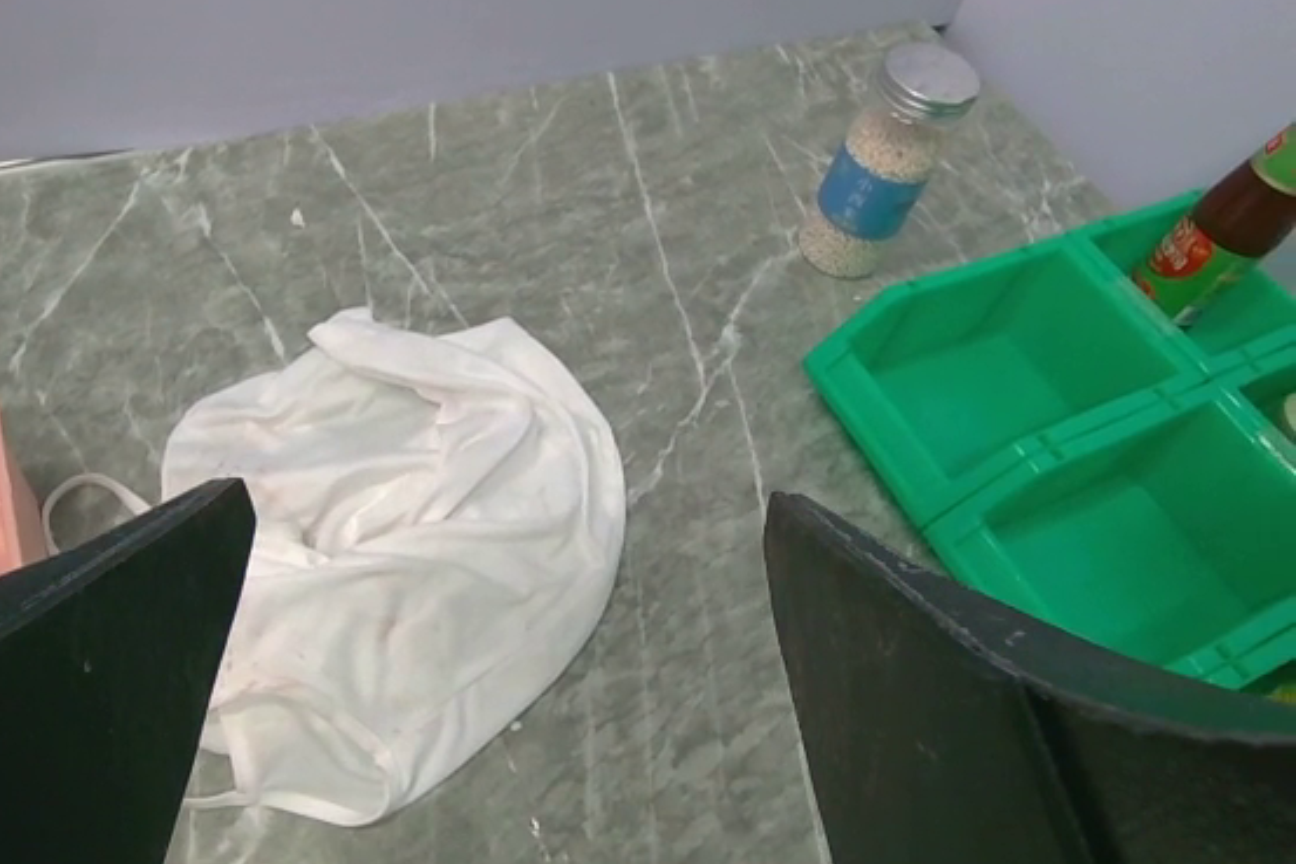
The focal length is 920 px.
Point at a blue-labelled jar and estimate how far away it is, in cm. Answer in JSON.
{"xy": [924, 90], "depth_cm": 51.5}
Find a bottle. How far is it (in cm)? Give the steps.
Pixel: (1240, 218)
Edges: (1206, 194), (1266, 253)
Span in pixels = sqrt((1266 - 1206)**2 + (253 - 194)**2) = 84 px
Real span ~ 5.0 cm
Distance from the camera = focal length * real span / span in pixels = 920 * 5.0 / 84 = 54.8 cm
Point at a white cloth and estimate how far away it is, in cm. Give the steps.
Pixel: (434, 481)
Edges: (378, 324), (421, 795)
Span in pixels = sqrt((421 - 378)**2 + (795 - 324)**2) = 473 px
Real span ~ 25.2 cm
Distance from the camera = focal length * real span / span in pixels = 920 * 25.2 / 473 = 49.0 cm
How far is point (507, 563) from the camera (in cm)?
46.8
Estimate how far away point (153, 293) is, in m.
0.559
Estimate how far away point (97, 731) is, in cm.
10.0
